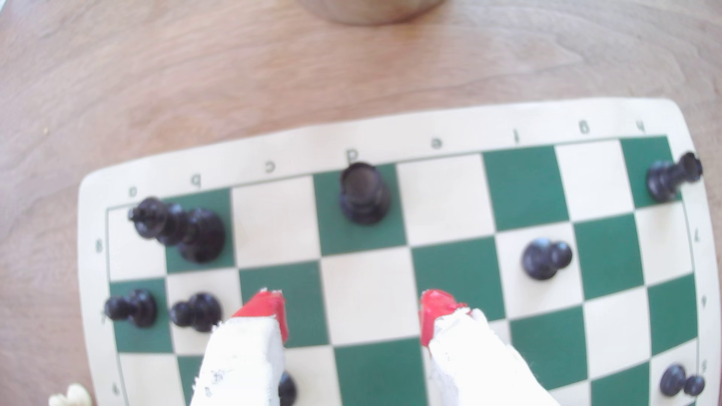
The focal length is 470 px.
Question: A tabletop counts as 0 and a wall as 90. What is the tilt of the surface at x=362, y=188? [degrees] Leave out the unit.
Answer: 2

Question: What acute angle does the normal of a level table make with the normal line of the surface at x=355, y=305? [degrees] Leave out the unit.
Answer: 0

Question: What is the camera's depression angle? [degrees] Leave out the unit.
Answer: 77

